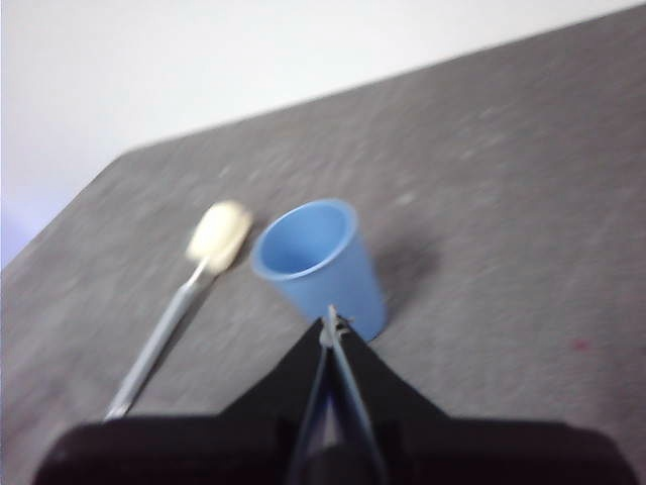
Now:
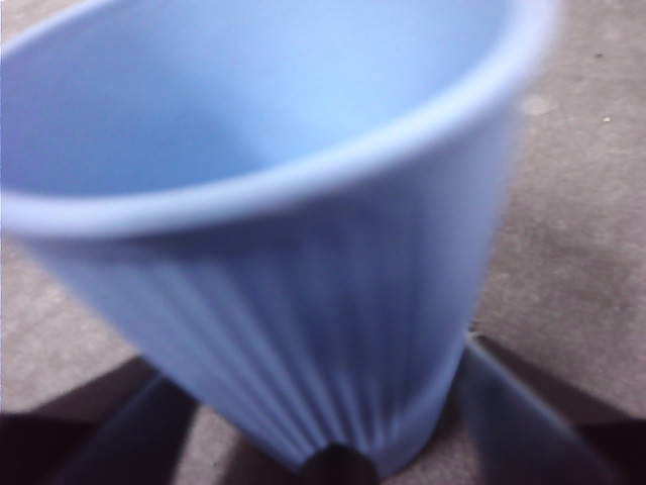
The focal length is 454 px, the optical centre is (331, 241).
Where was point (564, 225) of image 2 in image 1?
[418, 248]
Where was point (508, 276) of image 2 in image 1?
[399, 273]
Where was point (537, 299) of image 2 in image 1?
[409, 278]
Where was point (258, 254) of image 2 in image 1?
[316, 278]
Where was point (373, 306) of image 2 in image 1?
[340, 284]
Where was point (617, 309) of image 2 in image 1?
[434, 273]
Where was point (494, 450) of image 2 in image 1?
on the gripper
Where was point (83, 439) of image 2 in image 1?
on the gripper
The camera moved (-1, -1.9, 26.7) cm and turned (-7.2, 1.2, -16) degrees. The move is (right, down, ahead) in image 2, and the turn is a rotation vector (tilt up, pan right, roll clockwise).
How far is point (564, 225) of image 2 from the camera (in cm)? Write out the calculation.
Same point in image 1: (418, 248)
Lens distortion: small
With the camera's turn undone = (418, 248) rotated by (7.2, -1.2, 16) degrees = (411, 214)
Parallax in x = 411 - 564 = -153 px
Pixels from centre = 411 - 331 = 80 px
Depth = (focal length × move right - pixels from centre × move ahead) / parallax = (454 × (-1) - 80 × 26.7) / (-153) = (-454 - 2136) / (-153) = -2590 / (-153) = 16.9 cm
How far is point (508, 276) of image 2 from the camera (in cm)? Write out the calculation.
Same point in image 1: (399, 273)
Lens distortion: small
With the camera's turn undone = (399, 273) rotated by (7.2, -1.2, 16) degrees = (386, 233)
Parallax in x = 386 - 508 = -122 px
Pixels from centre = 386 - 331 = 55 px
Depth = (focal length × move right - pixels from centre × move ahead) / parallax = (454 × (-1) - 55 × 26.7) / (-122) = (-454 - 1468.5) / (-122) = -1922.5 / (-122) = 15.8 cm
